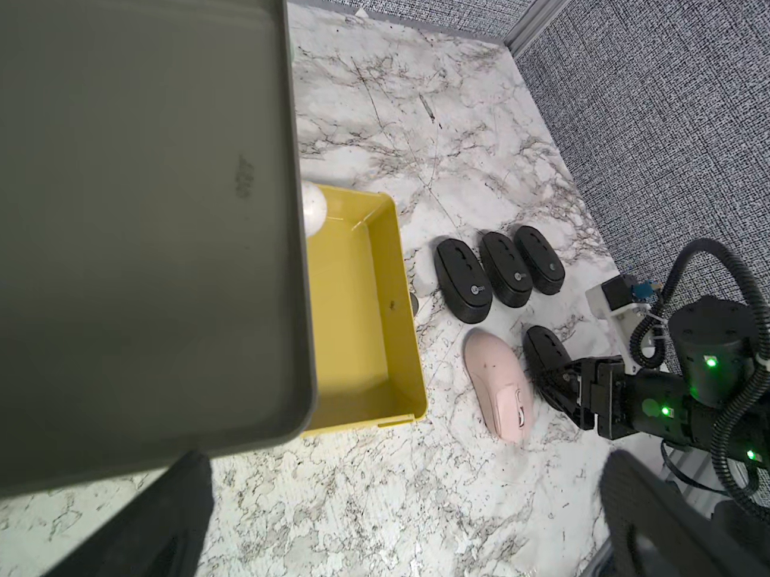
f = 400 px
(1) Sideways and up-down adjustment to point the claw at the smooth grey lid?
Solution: Shift it 97 millimetres left and 14 millimetres up.
